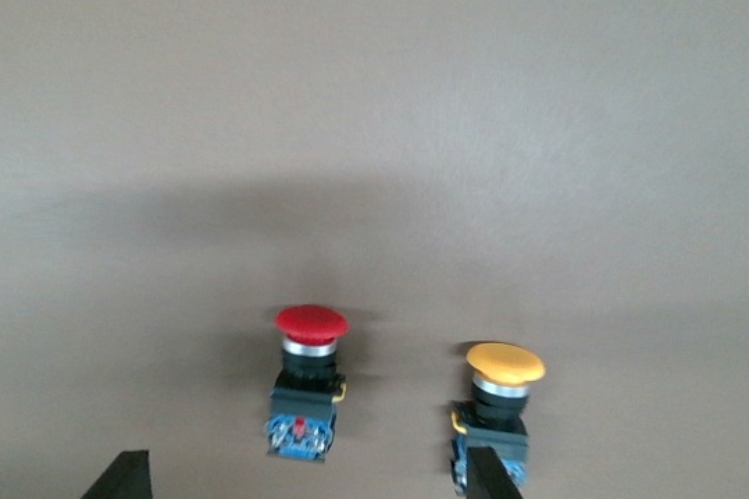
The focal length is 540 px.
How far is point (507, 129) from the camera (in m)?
0.278
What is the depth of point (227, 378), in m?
0.314
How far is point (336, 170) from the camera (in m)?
0.289
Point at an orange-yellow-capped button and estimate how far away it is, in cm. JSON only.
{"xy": [509, 364], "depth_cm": 27.2}
